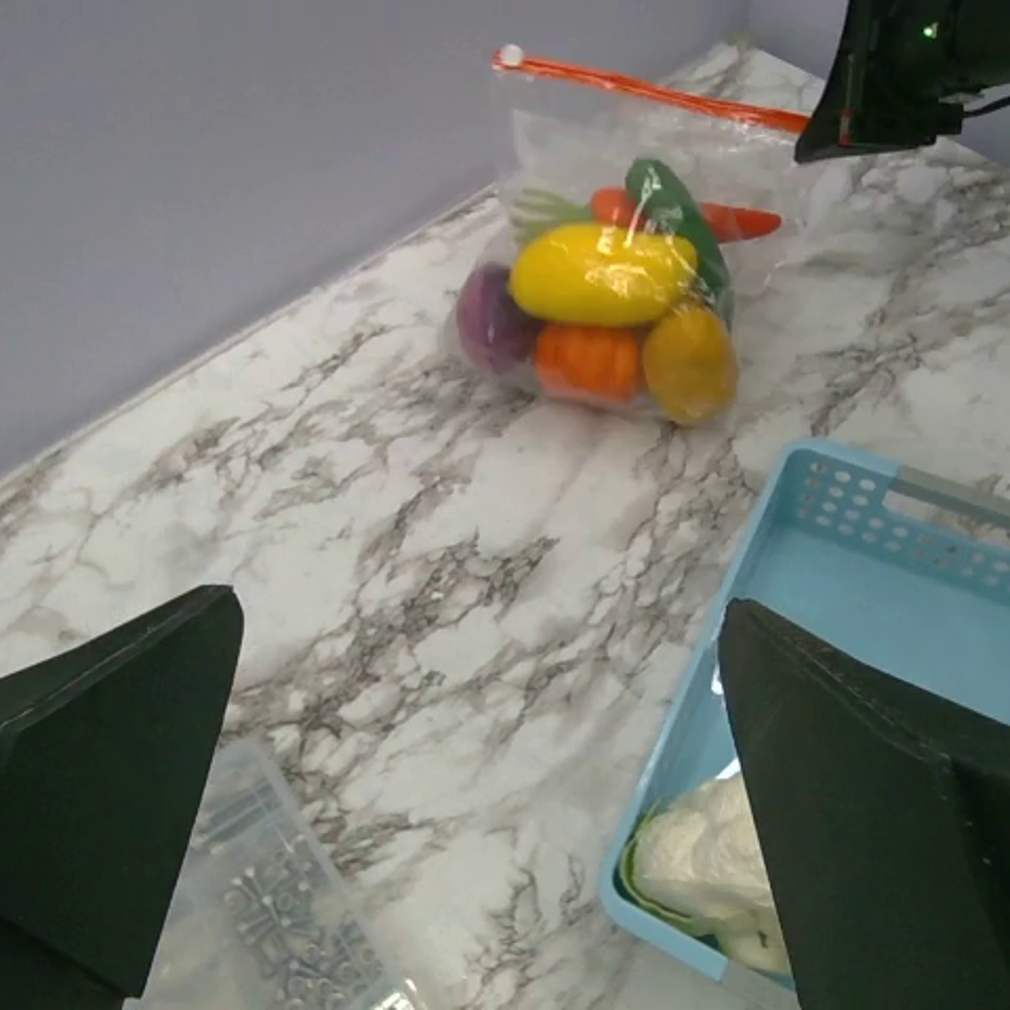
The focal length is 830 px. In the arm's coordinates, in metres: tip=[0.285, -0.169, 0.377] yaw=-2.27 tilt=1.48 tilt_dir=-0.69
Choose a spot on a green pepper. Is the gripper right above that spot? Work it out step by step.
Green pepper: at (657, 190)
Spot straight below the gripper: (556, 925)
Gap right in the image: about 0.085 m
Gap up in the image: about 0.397 m
Image right, in the arm's axes = (cos(yaw), sin(yaw)) = (cos(-2.27), sin(-2.27)) = (-0.644, -0.765)
Image up, in the arm's axes = (-sin(yaw), cos(yaw)) = (0.765, -0.644)
Move = gap right * image right + gap up * image up = 0.085 * (-0.644, -0.765) + 0.397 * (0.765, -0.644) = (0.249, -0.321) m
Goal = tip + move = (0.285, -0.169) + (0.249, -0.321) = (0.534, -0.490) m
Distance to move = sqrt(0.249^2 + (-0.321)^2) = 0.406 m
Lined up (within 0.02 m)? 0.406 >= 0.02, so no
